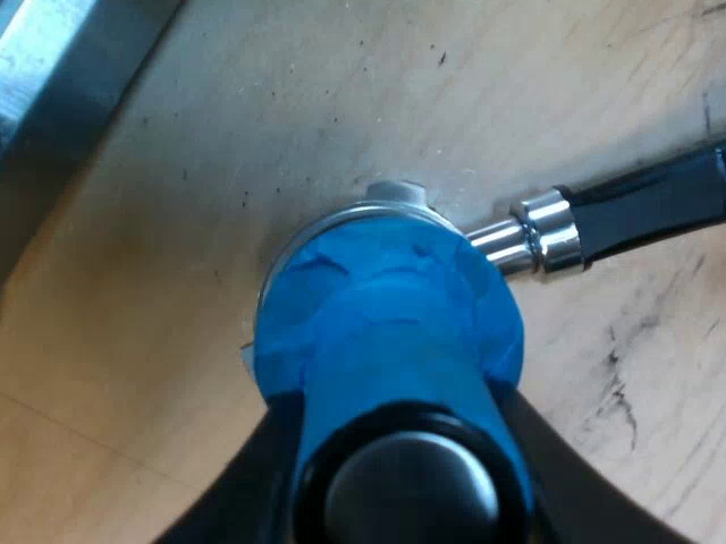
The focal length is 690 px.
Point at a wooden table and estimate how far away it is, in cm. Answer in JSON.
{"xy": [170, 340], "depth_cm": 20.1}
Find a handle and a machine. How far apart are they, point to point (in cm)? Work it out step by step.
Handle: pixel (652, 210), depth ≈ 19.0 cm
Machine: pixel (68, 102), depth ≈ 15.7 cm
Difference in the image plane ≈ 14.7 cm
Depth difference = 19.0 - 15.7 = 3.3 cm
Distance = sqrt(difference in the image plane^2 + depth difference^2) = sqrt(14.7^2 + 3.3^2) = 15.1 cm
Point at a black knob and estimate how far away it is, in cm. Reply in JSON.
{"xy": [408, 487], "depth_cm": 7.7}
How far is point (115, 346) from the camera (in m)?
0.199
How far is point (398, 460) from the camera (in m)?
0.077
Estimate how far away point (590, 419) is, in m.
0.217
